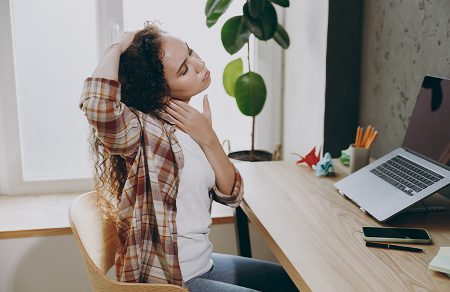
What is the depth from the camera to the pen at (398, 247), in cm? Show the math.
Opposite edges: (365, 243), (423, 250)
Actual size across the line of sight ~ 12.9 cm
Apparent size = sqrt((423 - 365)**2 + (250 - 243)**2) = 58 px
Focal length ~ 360 px
Distance from the camera = focal length * actual size / apparent size = 360 * 12.9 / 58 = 80.1 cm
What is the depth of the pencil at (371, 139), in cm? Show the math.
Opposite edges: (376, 130), (366, 148)
Actual size across the line of sight ~ 7.4 cm
Apparent size = sqrt((376 - 366)**2 + (148 - 130)**2) = 21 px
Distance from the camera = focal length * actual size / apparent size = 360 * 7.4 / 21 = 126.9 cm
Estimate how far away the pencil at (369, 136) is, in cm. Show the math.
Opposite edges: (373, 127), (366, 148)
Actual size across the line of sight ~ 8.1 cm
Apparent size = sqrt((373 - 366)**2 + (148 - 127)**2) = 22 px
Distance from the camera = focal length * actual size / apparent size = 360 * 8.1 / 22 = 132.5 cm
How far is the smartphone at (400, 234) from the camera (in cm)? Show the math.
Opposite edges: (362, 233), (429, 236)
Actual size across the line of sight ~ 15.6 cm
Apparent size = sqrt((429 - 362)**2 + (236 - 233)**2) = 67 px
Distance from the camera = focal length * actual size / apparent size = 360 * 15.6 / 67 = 83.8 cm
